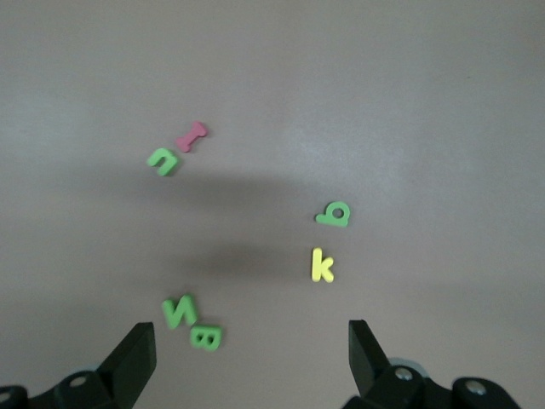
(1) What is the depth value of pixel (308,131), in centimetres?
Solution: Approximately 33.2cm.
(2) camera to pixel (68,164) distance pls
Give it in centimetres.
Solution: Somewhere near 34.2cm.
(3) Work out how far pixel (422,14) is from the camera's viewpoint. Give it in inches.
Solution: Close to 12.5in.
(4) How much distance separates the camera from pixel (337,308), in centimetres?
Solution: Its depth is about 34.7cm.
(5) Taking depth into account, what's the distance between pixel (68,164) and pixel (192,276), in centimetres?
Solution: Roughly 17.5cm in a straight line.
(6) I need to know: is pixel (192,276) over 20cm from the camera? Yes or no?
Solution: Yes
